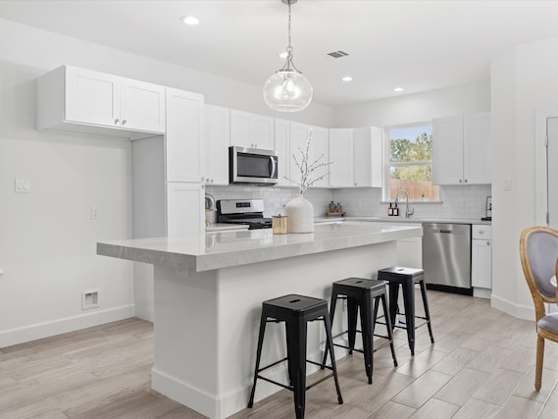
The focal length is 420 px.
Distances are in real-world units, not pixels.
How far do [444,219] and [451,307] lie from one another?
4.95 ft

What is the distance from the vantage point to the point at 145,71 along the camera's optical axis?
14.9 ft

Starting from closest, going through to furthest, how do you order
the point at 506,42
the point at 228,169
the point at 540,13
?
the point at 540,13
the point at 506,42
the point at 228,169

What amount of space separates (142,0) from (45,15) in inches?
35.3

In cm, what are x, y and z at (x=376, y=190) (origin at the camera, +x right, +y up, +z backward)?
(154, 29, -666)

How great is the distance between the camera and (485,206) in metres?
5.54

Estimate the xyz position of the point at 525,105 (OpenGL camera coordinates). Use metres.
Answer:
(2.48, 1.05, -4.21)

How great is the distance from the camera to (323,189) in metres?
6.93

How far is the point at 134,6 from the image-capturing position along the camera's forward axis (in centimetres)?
337

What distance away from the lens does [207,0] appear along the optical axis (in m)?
3.28

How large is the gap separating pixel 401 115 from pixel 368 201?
1416 mm

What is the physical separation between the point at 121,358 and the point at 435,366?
2.32 metres

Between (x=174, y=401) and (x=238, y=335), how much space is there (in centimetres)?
58

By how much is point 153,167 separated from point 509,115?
12.1ft

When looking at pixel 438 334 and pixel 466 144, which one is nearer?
pixel 438 334

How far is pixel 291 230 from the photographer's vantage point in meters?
2.95

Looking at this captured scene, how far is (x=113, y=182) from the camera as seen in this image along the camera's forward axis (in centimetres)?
428

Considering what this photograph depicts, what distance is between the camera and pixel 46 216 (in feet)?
12.5

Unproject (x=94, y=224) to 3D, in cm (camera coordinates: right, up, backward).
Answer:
(-180, -14, -415)

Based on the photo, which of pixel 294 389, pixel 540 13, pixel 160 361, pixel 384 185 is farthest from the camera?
pixel 384 185

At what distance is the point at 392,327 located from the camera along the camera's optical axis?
3.49 meters

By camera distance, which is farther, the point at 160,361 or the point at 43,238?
the point at 43,238
